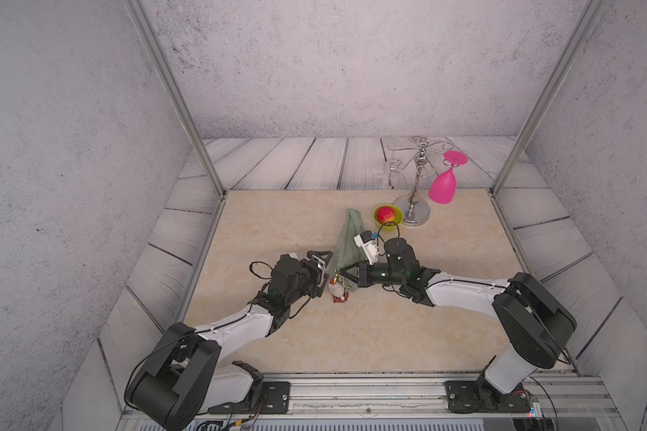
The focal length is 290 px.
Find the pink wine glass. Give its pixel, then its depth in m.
(442, 190), 0.992 m
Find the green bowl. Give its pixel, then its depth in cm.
(388, 217), 106.6 cm
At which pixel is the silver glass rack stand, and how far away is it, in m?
(414, 210), 1.148 m
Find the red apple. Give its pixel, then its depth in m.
(387, 216), 1.067 m
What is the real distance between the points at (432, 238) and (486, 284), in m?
0.55
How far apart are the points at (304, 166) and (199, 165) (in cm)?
40.4
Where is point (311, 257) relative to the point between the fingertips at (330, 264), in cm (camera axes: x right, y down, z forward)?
-4.9, -3.4, -8.0
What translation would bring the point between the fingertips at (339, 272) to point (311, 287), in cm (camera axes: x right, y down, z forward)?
-7.5, 2.9, -6.2
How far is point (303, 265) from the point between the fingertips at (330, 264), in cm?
10.8
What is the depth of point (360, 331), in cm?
86.6
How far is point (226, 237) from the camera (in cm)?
109.0
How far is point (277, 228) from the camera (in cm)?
111.2
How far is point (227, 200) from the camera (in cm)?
122.1
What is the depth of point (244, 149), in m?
1.12
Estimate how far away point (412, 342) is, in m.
0.84
